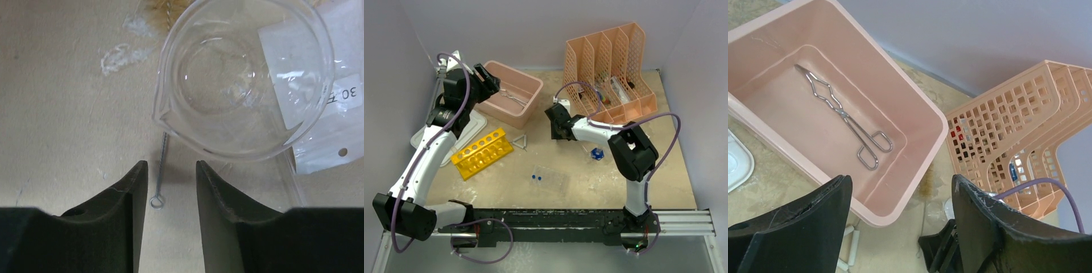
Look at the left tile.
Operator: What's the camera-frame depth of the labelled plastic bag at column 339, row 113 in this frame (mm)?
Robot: 151 mm
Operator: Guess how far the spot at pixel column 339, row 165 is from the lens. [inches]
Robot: 6.4 in
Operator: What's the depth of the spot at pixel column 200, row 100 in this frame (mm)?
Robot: 152 mm
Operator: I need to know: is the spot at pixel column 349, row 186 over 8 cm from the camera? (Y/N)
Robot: Y
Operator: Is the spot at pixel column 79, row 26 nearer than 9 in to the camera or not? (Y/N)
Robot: Y
